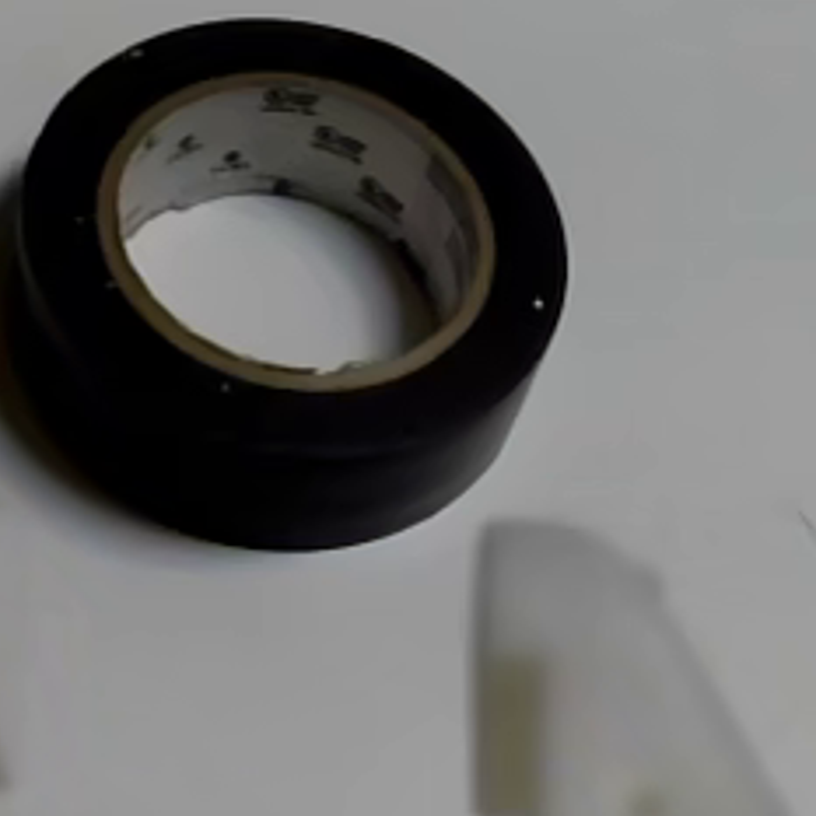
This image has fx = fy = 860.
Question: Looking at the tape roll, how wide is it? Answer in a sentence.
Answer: Width-wise, the tape roll comes in at 14.7 cm.

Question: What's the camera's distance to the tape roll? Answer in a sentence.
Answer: The estimated depth of the tape roll from the camera is 21.4 cm.

